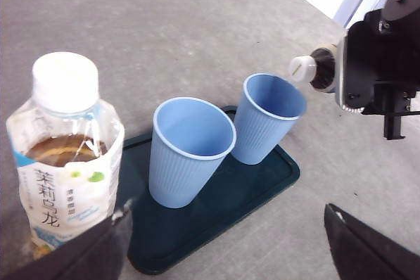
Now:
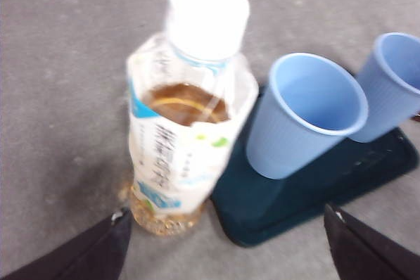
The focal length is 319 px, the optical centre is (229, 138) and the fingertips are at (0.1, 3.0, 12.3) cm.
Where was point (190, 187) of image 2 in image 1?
[80, 222]
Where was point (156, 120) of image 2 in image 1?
[34, 166]
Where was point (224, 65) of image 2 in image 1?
[87, 114]
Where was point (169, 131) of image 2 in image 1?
[47, 173]
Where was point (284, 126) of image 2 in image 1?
[171, 159]
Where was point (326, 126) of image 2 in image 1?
[208, 154]
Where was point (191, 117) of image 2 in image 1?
[64, 160]
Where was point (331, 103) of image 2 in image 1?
[212, 135]
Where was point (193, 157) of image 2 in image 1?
[74, 193]
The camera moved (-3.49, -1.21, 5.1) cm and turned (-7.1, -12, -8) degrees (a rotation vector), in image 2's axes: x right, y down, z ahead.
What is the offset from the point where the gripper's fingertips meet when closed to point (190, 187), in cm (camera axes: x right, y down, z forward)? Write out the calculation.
In image 1: (80, 222)
Lens distortion: small
Corrected for the turn = (80, 222) rotated by (7.1, 12, 8) degrees = (151, 161)
Parallax in x = 151 − 190 = -39 px
Pixels from centre = 151 − 229 = -78 px
Depth = (focal length × move right − pixels from centre × move ahead) / parallax = (319 × (-3.49) − (-78) × 5.1) / (-39) = (-1113.31 − (-397.8)) / (-39) = -715.51 / (-39) = 18.3 cm
Right of the camera = (x − centre x) × depth / focal length = (190 − 229) × 18.3 / 319 = -2.2 cm
Down from the camera = (y − centre y) × depth / focal length = (187 − 138) × 18.3 / 319 = 2.8 cm
From the fingertips = (right, down, depth) − fingertips = (-2.2, 2.8, 18.3) − (0.1, 3.0, 12.3) = (-2.3, -0.2, 6.0) cm
Between the fingers? no
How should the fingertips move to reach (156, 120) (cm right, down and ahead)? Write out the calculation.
In image 1: (34, 166)
Lens distortion: small
Corrected for the turn = (34, 166) rotated by (7.1, 12, 8) degrees = (117, 105)
Parallax in x = 117 − 156 = -39 px
Pixels from centre = 117 − 229 = -112 px
Depth = (focal length × move right − pixels from centre × move ahead) / parallax = (319 × (-3.49) − (-112) × 5.1) / (-39) = (-1113.31 − (-571.2)) / (-39) = -542.11 / (-39) = 13.9 cm
Right of the camera = (x − centre x) × depth / focal length = (156 − 229) × 13.9 / 319 = -3.2 cm
Down from the camera = (y − centre y) × depth / focal length = (120 − 138) × 13.9 / 319 = -0.8 cm
From the fingertips = (right, down, depth) − fingertips = (-3.2, -0.8, 13.9) − (0.1, 3.0, 12.3) = (-3.3, -3.8, 1.6) cm
Between the fingers? no
